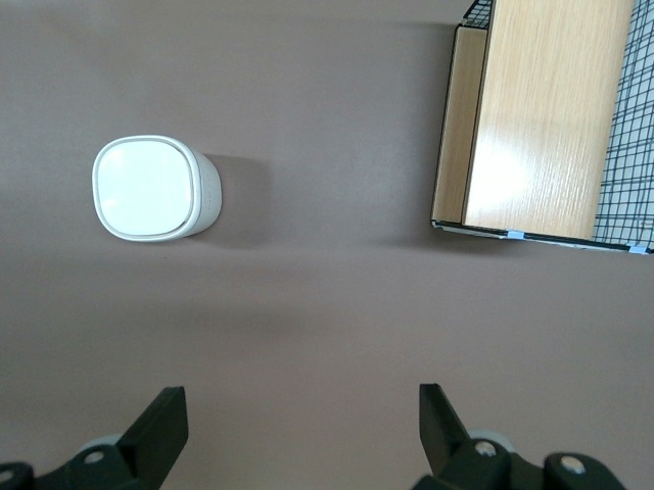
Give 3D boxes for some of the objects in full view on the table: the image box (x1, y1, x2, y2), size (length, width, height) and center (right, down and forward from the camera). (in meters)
white plastic container: [92, 135, 222, 242]; [0.133, 0.128, 0.132]; [-0.220, -0.076, 0.550] m

